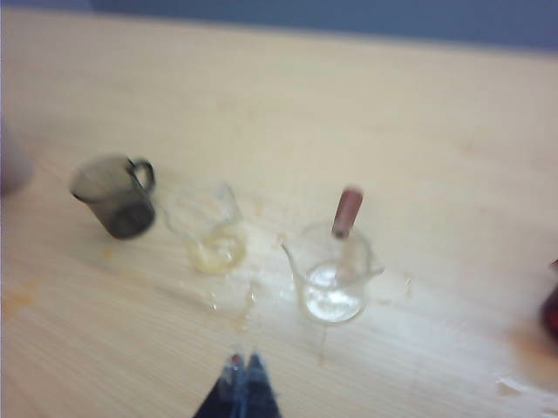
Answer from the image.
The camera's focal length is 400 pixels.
Please determine how far apart point (115, 142) and the reddish-brown handle at pixel (346, 212) are. A rough figure will do. 0.33 m
For this image, determine the depth of point (454, 142). A rough figure will do. 0.43 m
Estimate how far from the lens the reddish-brown handle at pixel (346, 212) is. A rough figure will do. 0.33 m
Going by depth from the camera, is point (172, 328) the nearer one relative to point (541, 97)? Answer yes or no. Yes
distance from camera to point (477, 75)? A rough figure will do. 0.50 m
